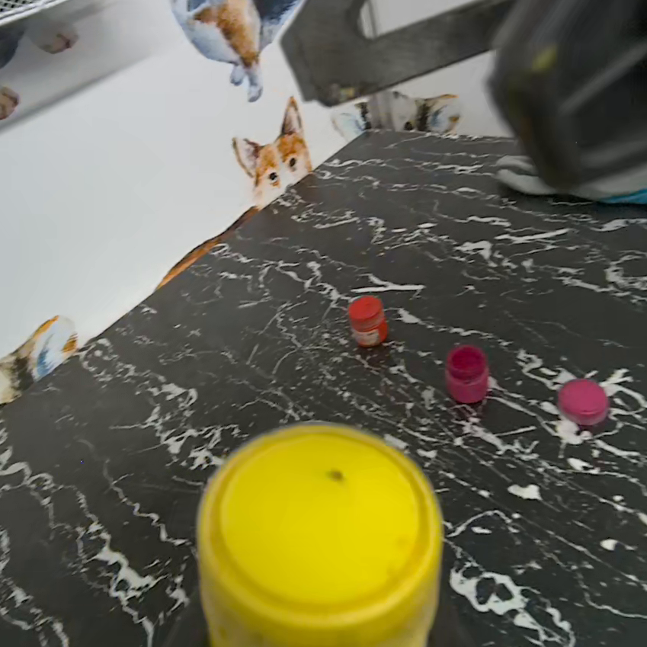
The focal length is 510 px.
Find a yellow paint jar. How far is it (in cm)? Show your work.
Position in the image: (318, 507)
Endpoints: (200, 593), (437, 593)
Size in the image = 437 - 200 = 237 px
Real size ≈ 2.8 cm
Distance = focal length * real size / size in the image = 510 * 2.8 / 237 = 6.0 cm
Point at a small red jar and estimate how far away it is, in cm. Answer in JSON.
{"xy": [364, 313], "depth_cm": 48.1}
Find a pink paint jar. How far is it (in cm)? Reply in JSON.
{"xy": [466, 370], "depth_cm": 40.7}
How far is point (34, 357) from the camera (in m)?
0.63
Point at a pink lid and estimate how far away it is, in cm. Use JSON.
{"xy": [583, 402], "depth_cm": 37.9}
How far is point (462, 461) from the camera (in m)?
0.38
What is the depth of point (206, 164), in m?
0.75
